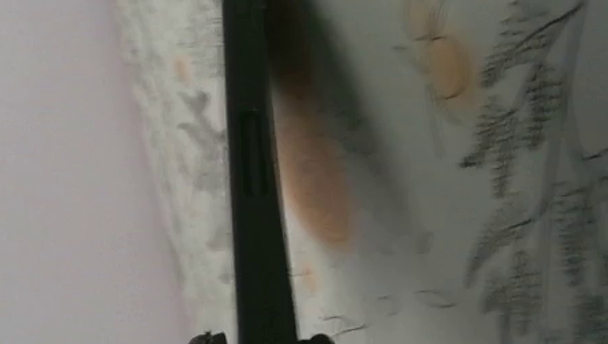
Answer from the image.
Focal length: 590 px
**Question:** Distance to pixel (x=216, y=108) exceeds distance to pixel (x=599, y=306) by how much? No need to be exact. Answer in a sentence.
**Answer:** The camera's distance to pixel (x=216, y=108) is greater than its distance to pixel (x=599, y=306) by 6 in.

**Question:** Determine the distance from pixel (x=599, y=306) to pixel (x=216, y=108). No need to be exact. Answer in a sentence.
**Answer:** Pixel (x=599, y=306) and pixel (x=216, y=108) are 7 in apart.

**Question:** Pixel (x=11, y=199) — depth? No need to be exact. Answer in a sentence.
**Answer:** The z-distance from the camera to pixel (x=11, y=199) is 16 in.

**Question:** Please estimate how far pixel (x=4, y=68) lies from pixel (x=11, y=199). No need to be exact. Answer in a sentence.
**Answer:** A straight line from pixel (x=4, y=68) to pixel (x=11, y=199) would be 4 in long.

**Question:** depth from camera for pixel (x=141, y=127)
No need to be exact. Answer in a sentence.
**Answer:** The z-distance from the camera to pixel (x=141, y=127) is 17 in.

